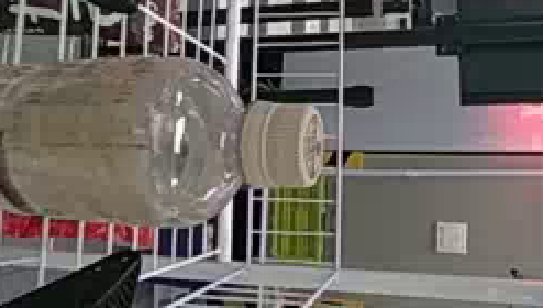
- range to the surface at (539, 293): 0.34 metres.
- depth of the surface at (368, 179): 2.01 metres.
- the surface at (462, 212) camera distance: 1.86 metres.
- the surface at (513, 139) depth estimate: 1.85 metres.
- spatial distance the surface at (539, 293) to the surface at (462, 212): 1.64 metres.
